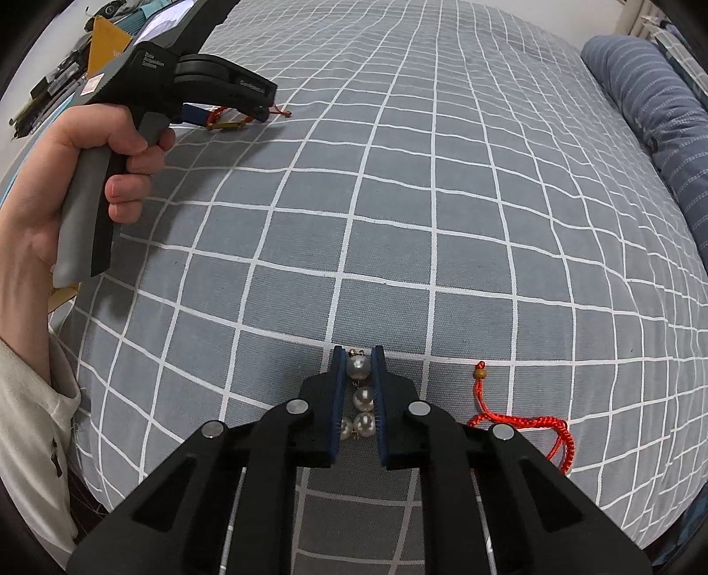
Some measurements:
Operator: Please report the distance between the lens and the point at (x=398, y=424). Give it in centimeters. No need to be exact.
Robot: 7
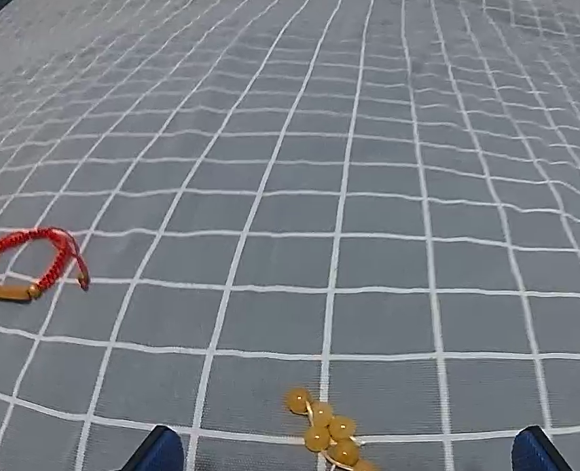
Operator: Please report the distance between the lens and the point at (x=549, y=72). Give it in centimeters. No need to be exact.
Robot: 44
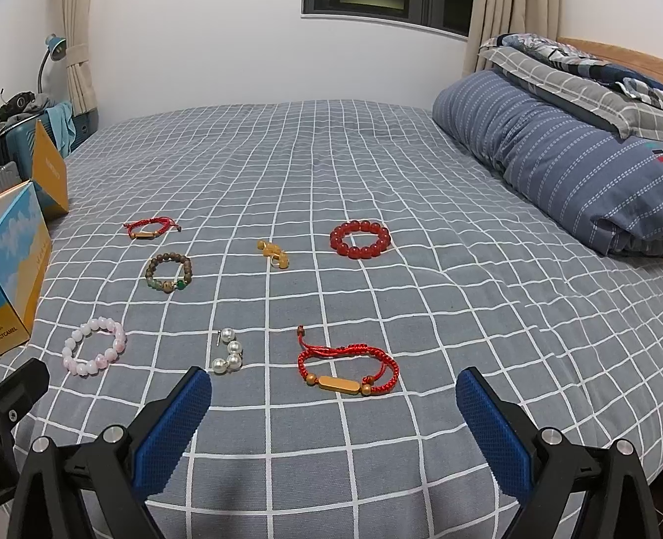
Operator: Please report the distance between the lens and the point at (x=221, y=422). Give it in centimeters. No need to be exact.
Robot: 17
